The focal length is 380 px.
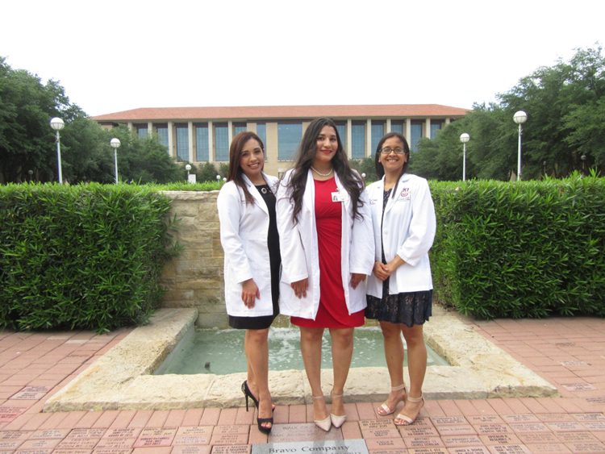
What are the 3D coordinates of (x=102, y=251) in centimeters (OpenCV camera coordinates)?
(-207, 25, 392)

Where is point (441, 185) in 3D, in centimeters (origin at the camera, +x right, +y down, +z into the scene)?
(186, -56, 509)

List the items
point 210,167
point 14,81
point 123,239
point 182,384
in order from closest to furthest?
point 182,384 → point 123,239 → point 14,81 → point 210,167

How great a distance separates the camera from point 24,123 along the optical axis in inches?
904

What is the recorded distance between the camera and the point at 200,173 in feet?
197

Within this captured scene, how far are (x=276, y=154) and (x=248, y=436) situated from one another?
6189 centimetres

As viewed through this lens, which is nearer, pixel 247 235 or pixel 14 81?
pixel 247 235

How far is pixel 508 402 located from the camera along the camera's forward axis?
2607 millimetres

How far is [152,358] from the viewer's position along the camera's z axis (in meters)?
3.36

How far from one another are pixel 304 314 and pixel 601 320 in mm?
3947

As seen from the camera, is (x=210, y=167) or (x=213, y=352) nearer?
(x=213, y=352)

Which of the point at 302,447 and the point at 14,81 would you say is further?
the point at 14,81

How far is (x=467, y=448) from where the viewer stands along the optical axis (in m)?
2.15

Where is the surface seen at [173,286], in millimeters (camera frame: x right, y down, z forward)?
(-1671, 775, 4941)

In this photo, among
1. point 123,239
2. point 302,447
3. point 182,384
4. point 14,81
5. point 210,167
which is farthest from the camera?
point 210,167

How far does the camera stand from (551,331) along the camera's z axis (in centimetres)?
394

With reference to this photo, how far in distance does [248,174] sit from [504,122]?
27.3 meters

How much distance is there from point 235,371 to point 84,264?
194 cm

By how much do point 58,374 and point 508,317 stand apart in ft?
14.9

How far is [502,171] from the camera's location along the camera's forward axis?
2631 cm

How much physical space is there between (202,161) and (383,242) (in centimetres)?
6461

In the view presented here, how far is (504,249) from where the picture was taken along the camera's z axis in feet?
13.8

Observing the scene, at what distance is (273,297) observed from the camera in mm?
2389
